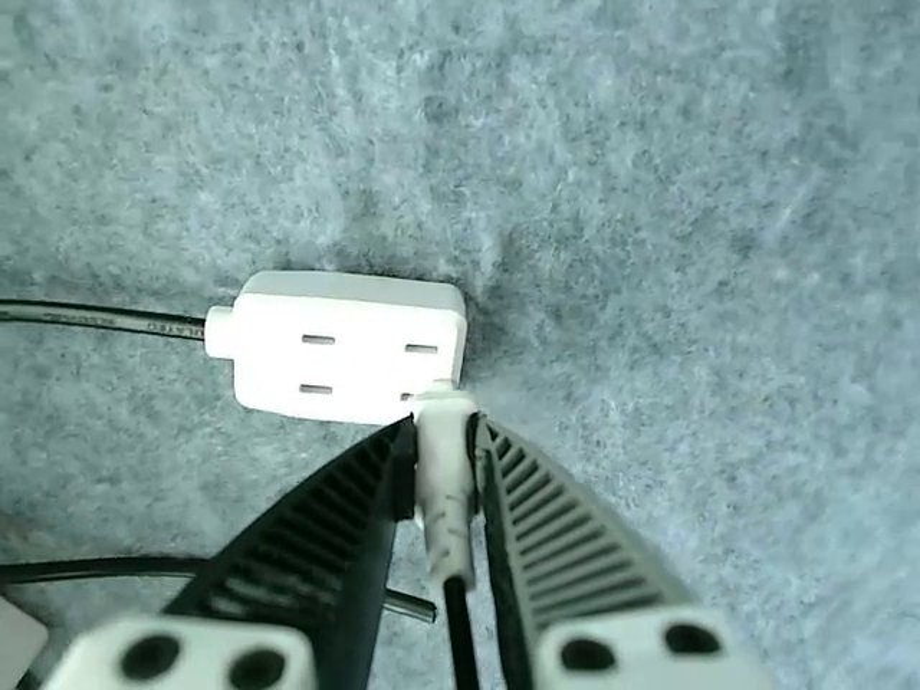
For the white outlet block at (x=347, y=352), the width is 1.3 inches.
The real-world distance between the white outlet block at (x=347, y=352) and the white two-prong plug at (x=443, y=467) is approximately 1.4 inches.
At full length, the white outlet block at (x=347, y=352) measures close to 2.4 inches.
